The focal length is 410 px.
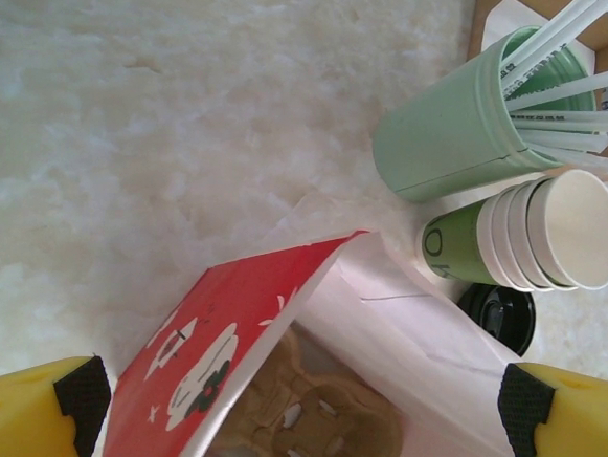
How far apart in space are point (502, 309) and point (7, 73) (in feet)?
1.62

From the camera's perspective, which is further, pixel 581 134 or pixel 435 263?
pixel 435 263

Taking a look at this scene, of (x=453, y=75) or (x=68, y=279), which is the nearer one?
(x=68, y=279)

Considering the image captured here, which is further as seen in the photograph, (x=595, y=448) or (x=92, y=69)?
(x=92, y=69)

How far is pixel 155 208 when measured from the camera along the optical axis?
13.06 inches

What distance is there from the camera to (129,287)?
12.46 inches

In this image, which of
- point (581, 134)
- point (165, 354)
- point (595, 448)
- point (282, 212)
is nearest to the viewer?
point (595, 448)

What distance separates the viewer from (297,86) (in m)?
0.40

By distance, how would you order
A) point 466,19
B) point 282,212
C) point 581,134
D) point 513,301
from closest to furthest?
point 581,134, point 282,212, point 513,301, point 466,19

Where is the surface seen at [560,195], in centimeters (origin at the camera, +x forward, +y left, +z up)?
(30.1, -18.8, 2.4)

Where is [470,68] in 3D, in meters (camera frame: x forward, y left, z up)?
(0.310, -0.126, 0.120)

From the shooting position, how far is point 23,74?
306 mm

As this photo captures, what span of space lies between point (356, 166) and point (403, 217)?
0.239 feet

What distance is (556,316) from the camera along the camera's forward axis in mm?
496

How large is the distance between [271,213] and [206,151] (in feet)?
0.25

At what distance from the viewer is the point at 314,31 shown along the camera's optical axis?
0.41 m

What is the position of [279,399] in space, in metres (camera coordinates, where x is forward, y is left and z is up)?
(0.312, 0.018, -0.130)

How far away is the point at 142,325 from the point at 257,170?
6.35 inches

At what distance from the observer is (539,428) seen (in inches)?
3.20

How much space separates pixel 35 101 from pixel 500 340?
0.48 metres

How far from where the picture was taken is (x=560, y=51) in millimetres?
321

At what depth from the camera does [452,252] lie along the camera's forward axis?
370 mm

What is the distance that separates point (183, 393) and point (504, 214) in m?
0.27
